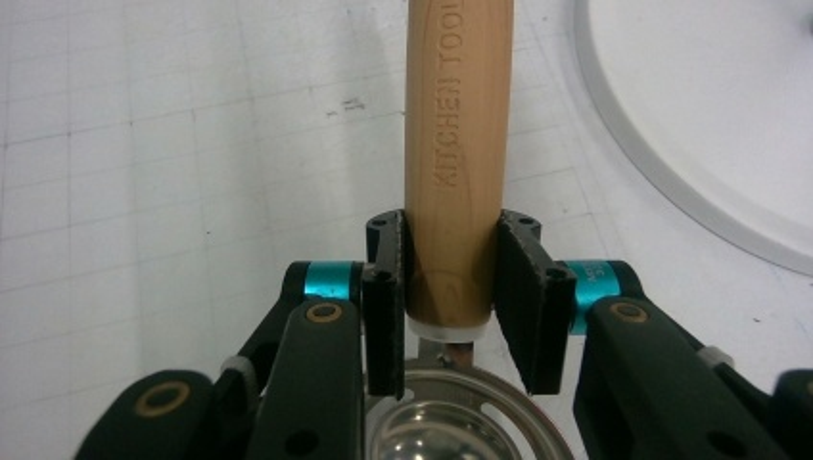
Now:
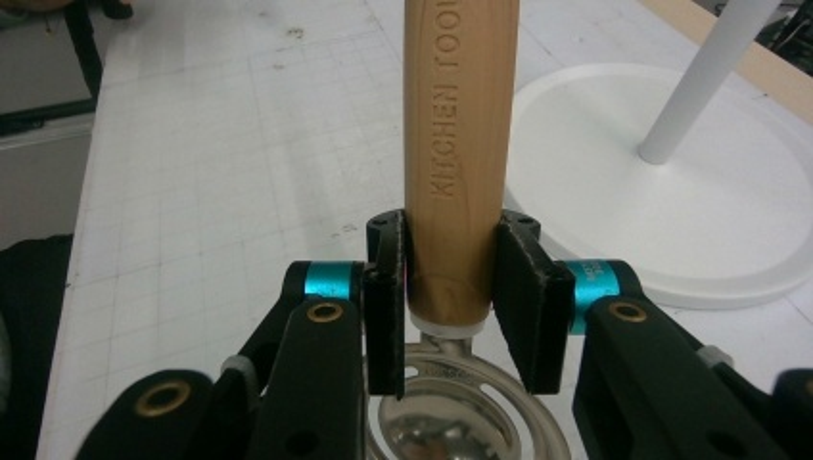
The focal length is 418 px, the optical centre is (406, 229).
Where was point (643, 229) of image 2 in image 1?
[798, 156]
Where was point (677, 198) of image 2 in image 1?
out of view
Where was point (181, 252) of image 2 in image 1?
[103, 115]
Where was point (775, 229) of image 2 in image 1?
out of view
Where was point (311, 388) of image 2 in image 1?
on the gripper
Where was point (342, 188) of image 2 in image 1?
[347, 37]
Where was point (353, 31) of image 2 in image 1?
out of view
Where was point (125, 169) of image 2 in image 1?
out of view
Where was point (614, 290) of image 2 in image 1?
on the gripper
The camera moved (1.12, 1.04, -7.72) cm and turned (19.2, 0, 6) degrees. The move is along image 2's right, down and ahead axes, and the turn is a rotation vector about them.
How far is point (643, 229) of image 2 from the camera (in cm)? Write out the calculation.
In image 1: (798, 156)
Lens distortion: small
Corrected for the turn = (798, 156) rotated by (-19.2, 0, -6) degrees = (789, 257)
Disparity in x = 789 - 643 = 146 px
Pixels from centre = 789 - 406 = 383 px
Depth = (focal length × move right - pixels from centre × move ahead) / disparity = (418 × 1.12 - 383 × (-7.72)) / 146 = (468.16 - (-2956.76)) / 146 = 3424.92 / 146 = 23.5 cm
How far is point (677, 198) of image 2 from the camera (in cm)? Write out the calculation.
In image 1: out of view, so can't triangulate
Estimated depth ≈ 24.8 cm
